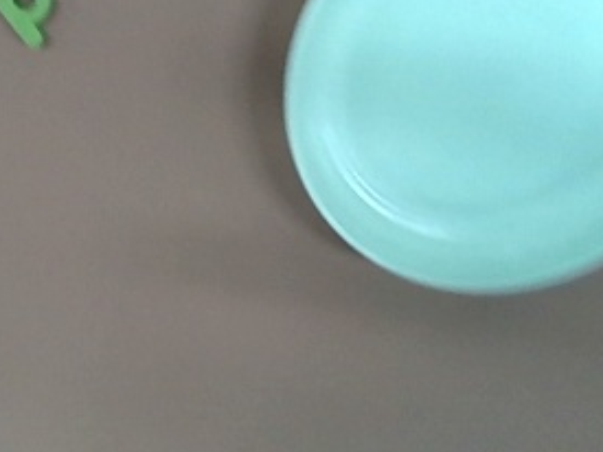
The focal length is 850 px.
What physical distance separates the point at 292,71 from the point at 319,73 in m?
0.018

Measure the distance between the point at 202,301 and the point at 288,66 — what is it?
141mm

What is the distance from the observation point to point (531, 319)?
47.8 cm

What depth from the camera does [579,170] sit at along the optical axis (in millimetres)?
436

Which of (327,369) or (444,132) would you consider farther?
(327,369)

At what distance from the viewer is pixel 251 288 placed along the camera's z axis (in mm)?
451

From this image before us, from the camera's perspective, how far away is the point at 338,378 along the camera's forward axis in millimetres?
481

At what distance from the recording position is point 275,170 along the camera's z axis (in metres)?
0.425

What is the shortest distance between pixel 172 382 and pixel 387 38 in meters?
0.218

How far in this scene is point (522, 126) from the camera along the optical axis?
424mm

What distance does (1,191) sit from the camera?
0.412 m

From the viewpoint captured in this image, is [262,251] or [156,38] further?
[262,251]

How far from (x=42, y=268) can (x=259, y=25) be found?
0.554 ft

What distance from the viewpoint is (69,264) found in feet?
1.424

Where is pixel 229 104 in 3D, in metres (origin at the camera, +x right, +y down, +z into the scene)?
(-0.035, -0.059, 0.407)

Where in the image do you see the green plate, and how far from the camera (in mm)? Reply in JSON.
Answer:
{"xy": [514, 73], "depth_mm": 413}

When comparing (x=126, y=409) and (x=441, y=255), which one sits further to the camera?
(x=126, y=409)

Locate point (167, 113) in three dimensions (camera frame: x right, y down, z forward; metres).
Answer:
(-0.065, -0.055, 0.405)
